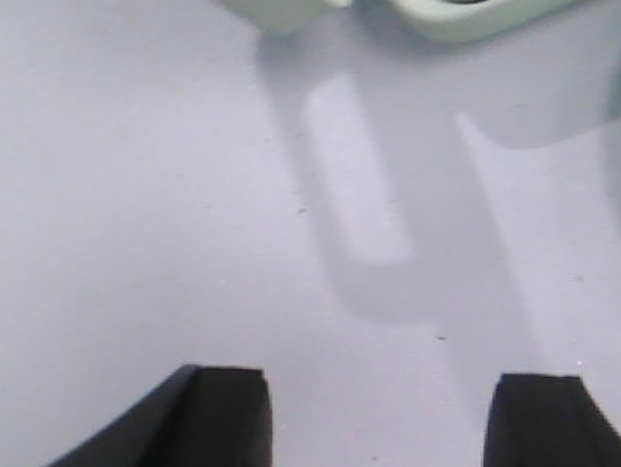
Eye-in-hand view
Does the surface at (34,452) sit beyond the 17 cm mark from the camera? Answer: Yep.
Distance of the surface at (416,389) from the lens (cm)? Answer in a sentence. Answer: I'd say 31.8 cm.
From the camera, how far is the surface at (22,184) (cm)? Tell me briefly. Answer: 40.8 cm.
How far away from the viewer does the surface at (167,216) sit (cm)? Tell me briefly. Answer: Roughly 37.4 cm.
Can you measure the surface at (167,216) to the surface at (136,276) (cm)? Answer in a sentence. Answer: My estimate is 3.2 cm.
